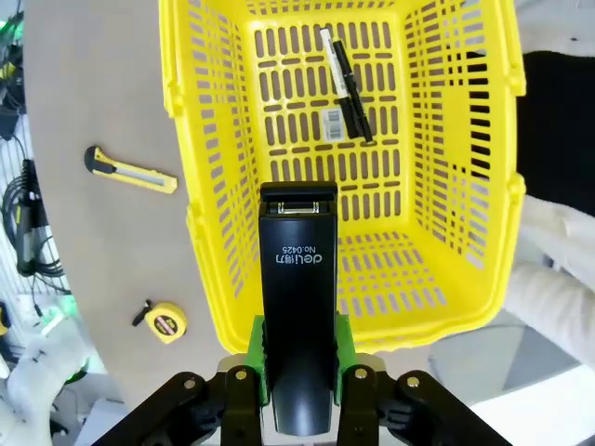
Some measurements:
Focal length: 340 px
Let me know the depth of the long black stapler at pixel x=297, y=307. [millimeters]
113 millimeters
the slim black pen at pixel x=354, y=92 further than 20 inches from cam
no
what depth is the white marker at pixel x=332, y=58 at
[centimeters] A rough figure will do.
35 centimeters
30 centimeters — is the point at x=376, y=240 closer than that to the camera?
no
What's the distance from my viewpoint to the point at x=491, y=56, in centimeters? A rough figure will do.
21 centimeters
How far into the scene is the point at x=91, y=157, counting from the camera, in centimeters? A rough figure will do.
39 centimeters
